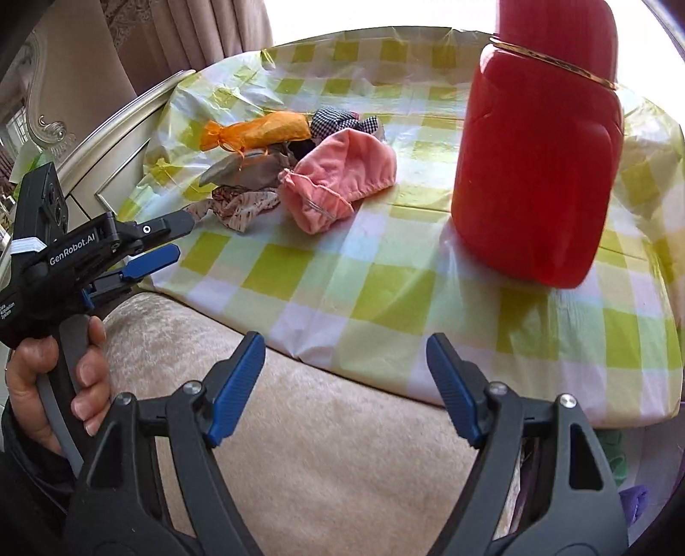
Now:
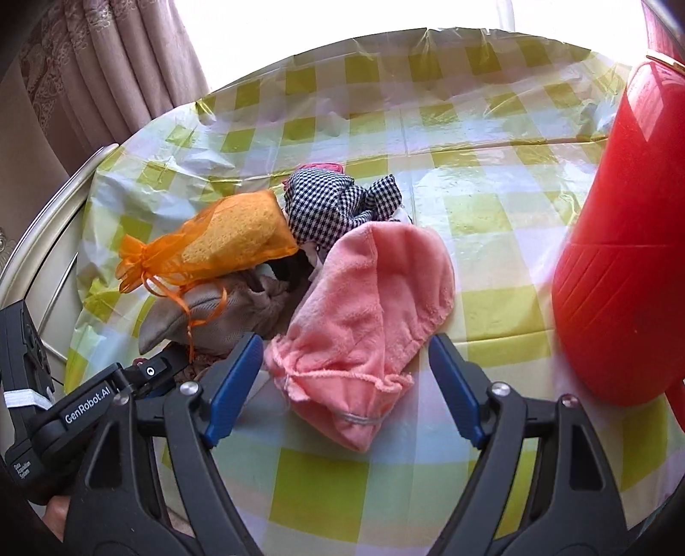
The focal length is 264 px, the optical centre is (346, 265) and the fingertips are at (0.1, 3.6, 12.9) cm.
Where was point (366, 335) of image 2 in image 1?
[331, 175]
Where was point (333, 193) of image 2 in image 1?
[338, 117]
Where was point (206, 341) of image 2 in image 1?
[245, 180]
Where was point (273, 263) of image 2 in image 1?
[296, 148]
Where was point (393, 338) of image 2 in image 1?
[346, 183]
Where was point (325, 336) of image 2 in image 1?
[311, 166]
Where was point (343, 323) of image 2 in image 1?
[321, 165]
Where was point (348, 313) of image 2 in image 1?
[325, 162]
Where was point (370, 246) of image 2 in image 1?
[345, 138]
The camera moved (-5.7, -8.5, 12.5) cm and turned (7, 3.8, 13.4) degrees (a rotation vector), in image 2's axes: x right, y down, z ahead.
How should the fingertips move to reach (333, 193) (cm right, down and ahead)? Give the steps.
Same point in image 1: (338, 117)
Lens distortion: too large to triangulate
Depth by eye ≈ 16.1 cm
Right of the camera = (x − centre x) × depth / focal length = (333 − 346) × 16.1 / 264 = -0.8 cm
Down from the camera = (y − centre y) × depth / focal length = (193 − 265) × 16.1 / 264 = -4.4 cm
From the fingertips = (right, down, depth) − fingertips = (-0.8, -4.4, 16.1) − (0.1, 3.6, 12.9) = (-0.9, -8.0, 3.2) cm
Would the fingertips close on that exact spot? no
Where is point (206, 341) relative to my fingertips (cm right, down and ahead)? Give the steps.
Same point in image 1: (245, 180)
Lens distortion: too large to triangulate
Depth by eye ≈ 14.8 cm
Right of the camera ≈ -9.1 cm
Down from the camera ≈ 4.9 cm
From the fingertips = (right, down, depth) − fingertips = (-9.1, 4.9, 14.8) − (0.1, 3.6, 12.9) = (-9.2, 1.3, 1.9) cm
Would the fingertips close on that exact spot? no
